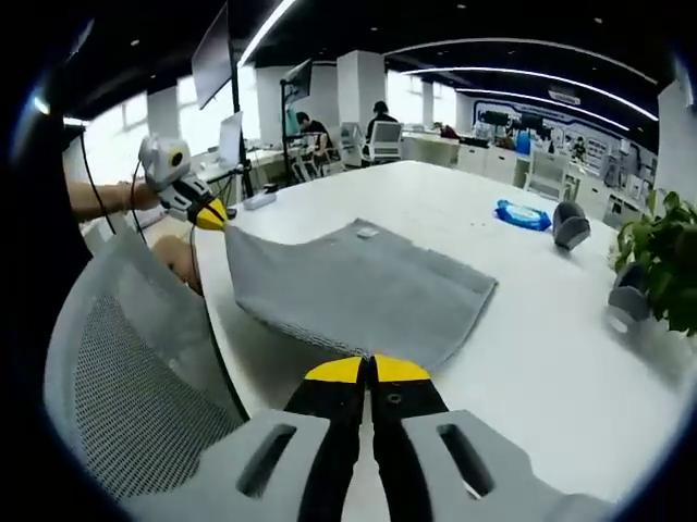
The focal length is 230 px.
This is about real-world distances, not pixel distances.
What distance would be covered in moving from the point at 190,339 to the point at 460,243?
0.526 m

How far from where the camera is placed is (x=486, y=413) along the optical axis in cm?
17.2

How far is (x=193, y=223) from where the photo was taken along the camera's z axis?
0.280 meters

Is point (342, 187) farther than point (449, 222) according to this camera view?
Yes

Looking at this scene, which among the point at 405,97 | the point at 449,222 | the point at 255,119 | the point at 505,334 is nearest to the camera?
the point at 505,334

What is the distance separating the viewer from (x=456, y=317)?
0.294 m

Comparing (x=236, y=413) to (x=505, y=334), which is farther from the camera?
(x=505, y=334)

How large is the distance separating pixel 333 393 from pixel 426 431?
0.037 meters

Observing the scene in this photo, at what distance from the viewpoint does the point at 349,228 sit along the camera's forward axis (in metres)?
0.531

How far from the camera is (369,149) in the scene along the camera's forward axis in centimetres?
275.8

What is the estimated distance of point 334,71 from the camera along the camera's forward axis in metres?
4.121

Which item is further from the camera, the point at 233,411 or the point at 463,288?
the point at 463,288

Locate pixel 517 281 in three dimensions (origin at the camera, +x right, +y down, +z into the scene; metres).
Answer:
(0.285, 0.050, 0.344)

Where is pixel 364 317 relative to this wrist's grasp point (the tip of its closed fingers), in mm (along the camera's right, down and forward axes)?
(-6, 29, 170)

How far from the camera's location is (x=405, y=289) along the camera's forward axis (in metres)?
0.345

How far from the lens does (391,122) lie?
2.612 meters

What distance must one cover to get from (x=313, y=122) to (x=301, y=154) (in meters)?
0.952

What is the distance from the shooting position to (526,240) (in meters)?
0.463

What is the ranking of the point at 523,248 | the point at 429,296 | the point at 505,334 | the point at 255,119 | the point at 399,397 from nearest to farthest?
the point at 399,397 → the point at 505,334 → the point at 429,296 → the point at 523,248 → the point at 255,119

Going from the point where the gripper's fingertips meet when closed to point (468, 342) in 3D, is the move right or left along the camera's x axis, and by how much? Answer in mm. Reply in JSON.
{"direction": "right", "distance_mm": 128}

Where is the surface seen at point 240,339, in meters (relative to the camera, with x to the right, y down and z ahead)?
(-0.168, 0.121, 0.275)

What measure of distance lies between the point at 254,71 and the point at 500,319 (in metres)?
5.488

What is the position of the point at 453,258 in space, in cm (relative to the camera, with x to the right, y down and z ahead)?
(17.8, 0.9, 41.5)

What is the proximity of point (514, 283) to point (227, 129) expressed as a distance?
1235mm

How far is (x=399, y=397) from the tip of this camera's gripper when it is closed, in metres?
0.060

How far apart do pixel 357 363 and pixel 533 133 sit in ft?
20.596

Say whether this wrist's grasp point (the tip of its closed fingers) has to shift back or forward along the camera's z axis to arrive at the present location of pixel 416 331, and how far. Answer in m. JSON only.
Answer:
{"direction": "forward", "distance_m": 0.149}
